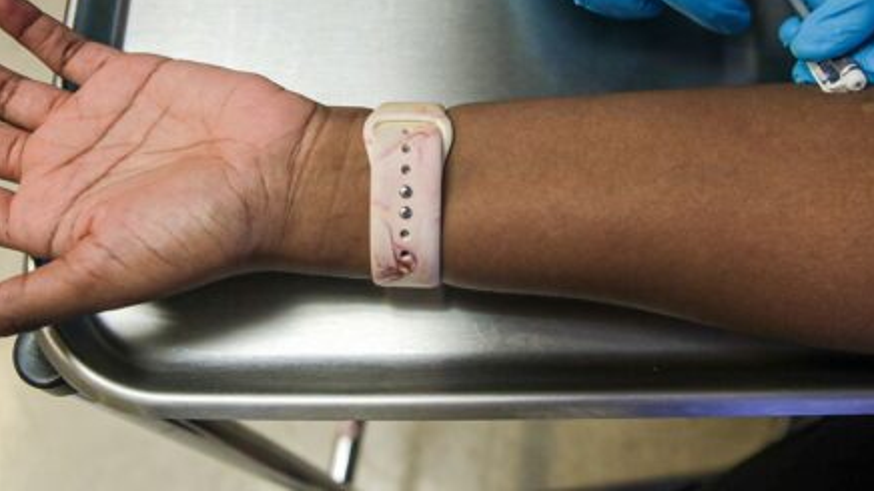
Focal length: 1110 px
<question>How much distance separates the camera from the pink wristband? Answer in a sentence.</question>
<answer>The range from the camera to the pink wristband is 37.1 cm.</answer>
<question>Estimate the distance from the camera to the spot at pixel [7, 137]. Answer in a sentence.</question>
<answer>From the viewpoint of this photo, the spot at pixel [7, 137] is 39.8 cm away.</answer>
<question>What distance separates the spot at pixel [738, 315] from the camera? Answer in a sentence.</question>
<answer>From the viewpoint of this photo, the spot at pixel [738, 315] is 36.0 cm away.</answer>
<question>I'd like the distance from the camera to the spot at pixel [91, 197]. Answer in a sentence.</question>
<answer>The estimated depth of the spot at pixel [91, 197] from the camera is 38.2 cm.</answer>
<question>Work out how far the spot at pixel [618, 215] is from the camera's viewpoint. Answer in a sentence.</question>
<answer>The range from the camera to the spot at pixel [618, 215] is 36.6 cm.</answer>
